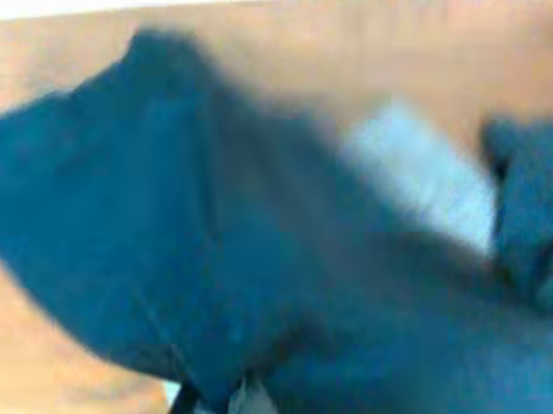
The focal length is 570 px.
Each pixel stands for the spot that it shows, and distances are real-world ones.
Tell me the distance between the spot at column 485, row 395 and the spot at column 100, row 392. ~23.2 cm
Is the spot at column 432, row 123 further back in the scene than the spot at column 485, row 395? Return a boolean. true
Let me know the depth of the spot at column 178, row 32. ~47.3 cm
Depth estimate for the spot at column 100, row 392, please. ~34.0 cm
From this vantage point, how far off is the spot at column 155, row 193? ~38.7 cm
Estimate the distance from the camera to the spot at column 93, row 230. ~37.4 cm
Using depth, how far is the spot at column 432, row 123 from the spot at column 178, row 32? ~22.4 cm
